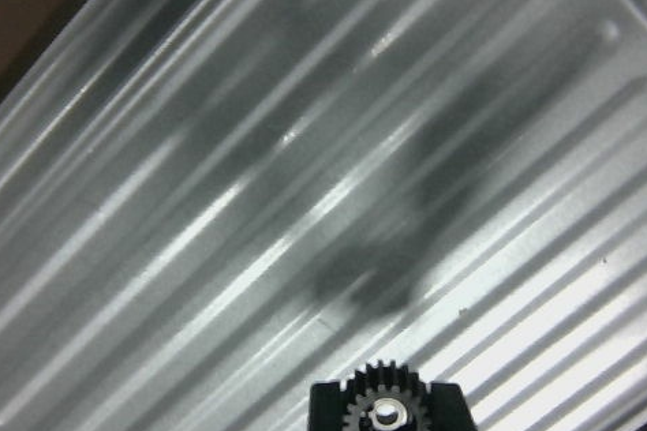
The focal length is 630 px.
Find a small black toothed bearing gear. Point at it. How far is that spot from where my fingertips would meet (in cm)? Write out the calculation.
Where the fingertips would meet: pixel (386, 427), depth ~ 16.0 cm
Small black toothed bearing gear: pixel (385, 396), depth ~ 14.7 cm
Ahead = object depth - fingertip depth = 14.7 - 16.0 = -1.3 cm
Right of the fingertips ~ -0.1 cm
Down from the fingertips ~ -1.2 cm
Straight-line distance = sqrt(ahead**2 + right**2 + down**2) = sqrt((-1.3)**2 + (-0.1)**2 + (-1.2)**2) = 1.8 cm
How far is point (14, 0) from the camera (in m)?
0.159
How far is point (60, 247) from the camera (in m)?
0.175
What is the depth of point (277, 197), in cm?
16.9
